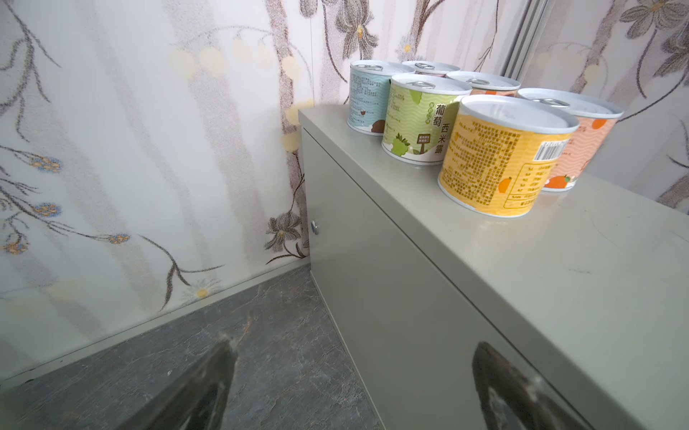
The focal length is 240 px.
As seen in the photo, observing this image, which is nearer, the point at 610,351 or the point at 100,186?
the point at 610,351

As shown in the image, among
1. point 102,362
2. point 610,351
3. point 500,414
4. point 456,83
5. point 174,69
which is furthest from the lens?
point 102,362

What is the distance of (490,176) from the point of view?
0.541 feet

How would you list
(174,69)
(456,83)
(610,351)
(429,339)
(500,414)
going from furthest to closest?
(174,69)
(456,83)
(429,339)
(610,351)
(500,414)

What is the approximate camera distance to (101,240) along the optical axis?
0.374 metres

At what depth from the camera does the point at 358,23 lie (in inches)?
16.95

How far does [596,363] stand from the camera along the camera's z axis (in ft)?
0.329

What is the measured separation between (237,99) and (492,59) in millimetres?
677

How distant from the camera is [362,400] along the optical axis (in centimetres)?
38.0

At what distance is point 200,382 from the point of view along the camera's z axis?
7.4 centimetres

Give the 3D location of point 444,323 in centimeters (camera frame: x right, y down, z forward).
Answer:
(6.5, 7.3, 16.9)

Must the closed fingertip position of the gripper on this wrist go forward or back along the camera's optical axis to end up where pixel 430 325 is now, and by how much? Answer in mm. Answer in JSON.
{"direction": "forward", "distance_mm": 91}

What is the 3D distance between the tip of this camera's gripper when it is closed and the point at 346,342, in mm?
365

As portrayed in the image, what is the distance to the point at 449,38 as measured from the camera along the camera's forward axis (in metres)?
0.553

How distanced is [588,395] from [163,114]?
1.589 feet

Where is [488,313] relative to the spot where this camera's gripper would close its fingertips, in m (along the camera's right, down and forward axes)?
(0.076, 0.001, 0.038)

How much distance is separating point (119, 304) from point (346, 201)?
47.8 cm

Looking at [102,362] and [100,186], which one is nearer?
[100,186]

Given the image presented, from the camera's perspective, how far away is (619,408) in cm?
9.0

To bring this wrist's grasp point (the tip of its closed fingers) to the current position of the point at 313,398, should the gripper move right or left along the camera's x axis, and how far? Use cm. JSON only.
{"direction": "left", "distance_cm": 6.1}

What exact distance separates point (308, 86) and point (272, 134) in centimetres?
10.4

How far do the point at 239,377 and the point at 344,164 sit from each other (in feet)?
1.238

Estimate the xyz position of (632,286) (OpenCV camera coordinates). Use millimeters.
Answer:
(157, 39, 134)

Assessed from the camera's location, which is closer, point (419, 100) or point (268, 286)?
point (419, 100)

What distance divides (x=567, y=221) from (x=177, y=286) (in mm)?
609

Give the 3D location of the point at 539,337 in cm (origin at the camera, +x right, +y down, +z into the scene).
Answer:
(8.6, 5.4, 11.1)

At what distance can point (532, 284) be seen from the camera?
0.130m
